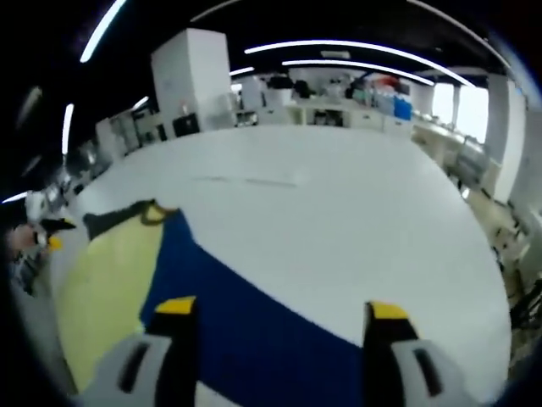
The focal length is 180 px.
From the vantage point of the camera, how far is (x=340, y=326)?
0.147m

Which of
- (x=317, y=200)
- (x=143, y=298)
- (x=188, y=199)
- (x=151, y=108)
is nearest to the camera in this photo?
(x=143, y=298)

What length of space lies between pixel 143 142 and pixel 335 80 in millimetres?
6484

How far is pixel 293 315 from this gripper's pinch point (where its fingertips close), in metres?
0.056

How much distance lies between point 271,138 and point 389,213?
537mm

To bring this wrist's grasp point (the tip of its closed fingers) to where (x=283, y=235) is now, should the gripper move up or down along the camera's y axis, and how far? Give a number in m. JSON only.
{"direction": "up", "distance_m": 0.032}

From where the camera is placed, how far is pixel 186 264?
218mm

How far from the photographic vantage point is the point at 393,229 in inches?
9.33

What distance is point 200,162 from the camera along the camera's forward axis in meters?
0.534

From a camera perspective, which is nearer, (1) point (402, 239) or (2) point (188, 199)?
(1) point (402, 239)

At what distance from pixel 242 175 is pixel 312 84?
242.51 inches

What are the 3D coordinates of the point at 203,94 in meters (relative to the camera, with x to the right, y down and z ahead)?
(-1.167, -1.938, 2.090)

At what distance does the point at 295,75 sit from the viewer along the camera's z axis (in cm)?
458.3

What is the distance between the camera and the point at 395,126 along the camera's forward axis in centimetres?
154.7

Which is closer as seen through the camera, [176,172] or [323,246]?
[323,246]

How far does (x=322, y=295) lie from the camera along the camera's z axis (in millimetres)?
177

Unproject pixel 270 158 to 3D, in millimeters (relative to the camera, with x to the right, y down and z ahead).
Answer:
(-22, -167, 476)

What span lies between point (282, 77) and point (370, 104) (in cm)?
294.0

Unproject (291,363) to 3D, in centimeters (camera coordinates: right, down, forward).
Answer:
(1.2, 13.1, 12.3)

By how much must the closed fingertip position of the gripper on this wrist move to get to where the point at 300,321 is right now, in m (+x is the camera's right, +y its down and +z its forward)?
(0.010, 0.048, 0.029)

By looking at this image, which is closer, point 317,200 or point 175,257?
point 175,257

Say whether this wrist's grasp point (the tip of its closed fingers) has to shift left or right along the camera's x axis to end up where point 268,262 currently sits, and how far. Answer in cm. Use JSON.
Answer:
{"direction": "left", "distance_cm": 2.5}

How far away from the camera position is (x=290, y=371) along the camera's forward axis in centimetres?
11.6

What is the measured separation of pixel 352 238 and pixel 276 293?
13.0cm

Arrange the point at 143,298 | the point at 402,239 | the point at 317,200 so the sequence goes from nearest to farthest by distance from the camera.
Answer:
the point at 143,298 < the point at 402,239 < the point at 317,200

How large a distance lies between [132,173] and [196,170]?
1.657 feet

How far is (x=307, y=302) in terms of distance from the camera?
173 millimetres
